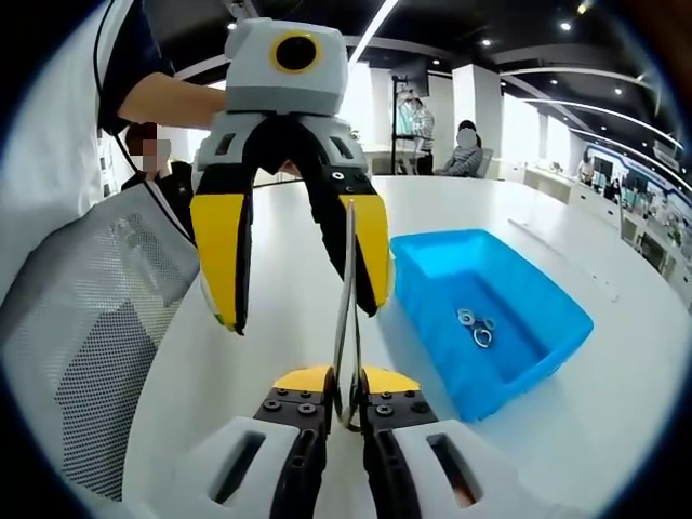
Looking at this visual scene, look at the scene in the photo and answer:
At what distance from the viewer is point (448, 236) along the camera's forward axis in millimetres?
217

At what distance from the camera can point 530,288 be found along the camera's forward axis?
0.16m

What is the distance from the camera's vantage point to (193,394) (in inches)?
4.84

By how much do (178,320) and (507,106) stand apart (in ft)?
17.34

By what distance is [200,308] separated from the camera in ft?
0.68

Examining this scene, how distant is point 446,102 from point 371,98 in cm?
147.9

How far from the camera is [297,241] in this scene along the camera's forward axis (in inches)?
13.18

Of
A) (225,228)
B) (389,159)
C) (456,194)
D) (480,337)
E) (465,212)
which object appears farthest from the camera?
(389,159)

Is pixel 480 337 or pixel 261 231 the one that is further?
pixel 261 231

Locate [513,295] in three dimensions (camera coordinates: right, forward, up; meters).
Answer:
(0.164, 0.183, -0.030)

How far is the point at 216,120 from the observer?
0.10m

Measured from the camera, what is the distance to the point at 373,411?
6.8 centimetres

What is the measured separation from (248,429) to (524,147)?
5.55 m

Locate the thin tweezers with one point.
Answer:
(346, 292)

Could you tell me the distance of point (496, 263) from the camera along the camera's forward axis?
207mm

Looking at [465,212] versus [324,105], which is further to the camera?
[465,212]

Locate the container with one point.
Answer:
[540,336]

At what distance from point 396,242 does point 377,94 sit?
4.39m

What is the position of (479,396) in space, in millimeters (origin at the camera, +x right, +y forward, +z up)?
(69, 91, -69)
